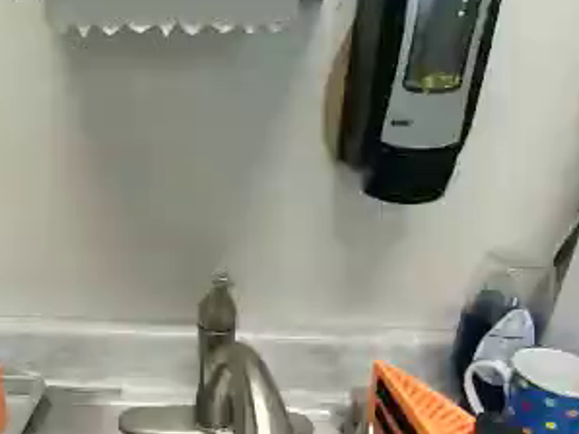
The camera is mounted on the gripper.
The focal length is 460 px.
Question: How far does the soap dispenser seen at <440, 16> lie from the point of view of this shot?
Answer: 49.1 cm

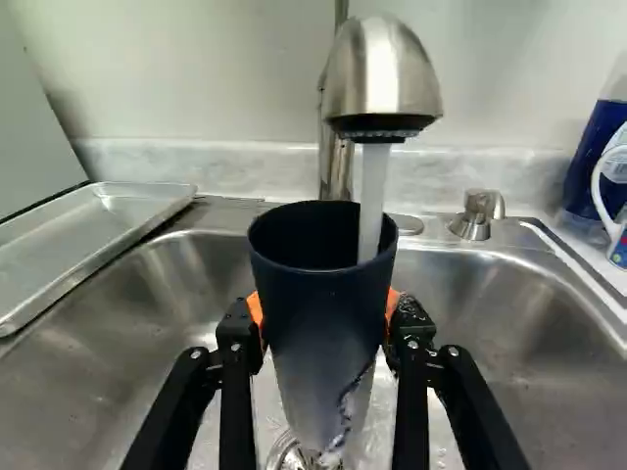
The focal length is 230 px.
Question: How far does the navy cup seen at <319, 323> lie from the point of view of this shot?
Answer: 10.0 cm

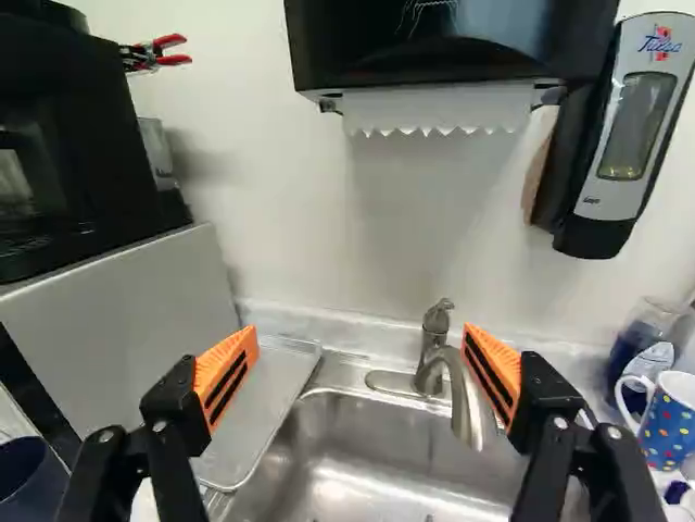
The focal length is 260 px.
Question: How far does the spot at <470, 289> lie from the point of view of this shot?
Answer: 54.7 cm

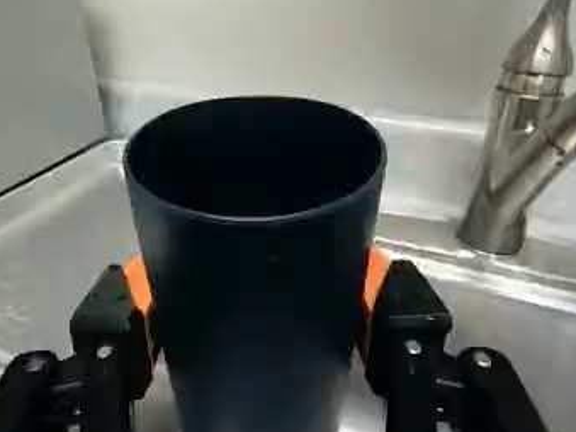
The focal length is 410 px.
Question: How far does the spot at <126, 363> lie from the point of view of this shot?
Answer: 12.4 cm

